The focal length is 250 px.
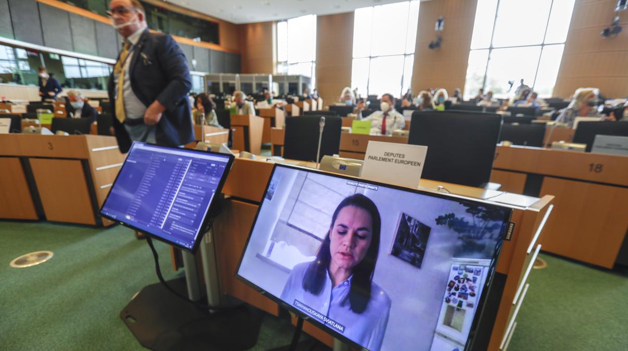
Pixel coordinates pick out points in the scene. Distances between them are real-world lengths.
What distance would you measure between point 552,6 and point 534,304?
10.6 meters

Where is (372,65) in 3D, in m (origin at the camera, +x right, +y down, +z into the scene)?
(2.70, -5.03, 11.53)

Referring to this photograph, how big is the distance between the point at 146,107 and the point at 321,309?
159cm

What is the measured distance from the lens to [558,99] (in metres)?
7.23

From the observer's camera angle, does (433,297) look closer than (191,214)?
Yes

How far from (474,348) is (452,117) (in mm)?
1264

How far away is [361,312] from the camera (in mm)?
509

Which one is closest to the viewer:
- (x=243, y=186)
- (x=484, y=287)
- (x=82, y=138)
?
(x=484, y=287)

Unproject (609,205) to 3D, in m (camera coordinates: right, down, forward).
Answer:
(2.07, 0.21, 1.75)

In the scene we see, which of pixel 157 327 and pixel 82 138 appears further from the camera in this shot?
pixel 82 138

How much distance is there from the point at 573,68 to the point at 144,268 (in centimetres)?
1146

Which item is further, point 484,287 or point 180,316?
point 180,316

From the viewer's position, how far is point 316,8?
11118 mm

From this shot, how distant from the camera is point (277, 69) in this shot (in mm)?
14552

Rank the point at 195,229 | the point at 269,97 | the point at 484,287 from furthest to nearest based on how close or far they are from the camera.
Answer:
the point at 269,97, the point at 195,229, the point at 484,287

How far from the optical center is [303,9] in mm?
11256

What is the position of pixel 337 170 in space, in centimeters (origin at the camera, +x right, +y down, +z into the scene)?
(8, -2, 86)

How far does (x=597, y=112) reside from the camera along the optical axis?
476 cm

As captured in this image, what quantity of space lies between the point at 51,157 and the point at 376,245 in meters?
2.99

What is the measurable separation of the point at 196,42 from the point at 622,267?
15.9 m

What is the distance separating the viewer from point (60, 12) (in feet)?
26.4

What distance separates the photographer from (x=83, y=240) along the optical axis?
7.02 feet

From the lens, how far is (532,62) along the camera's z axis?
8309mm
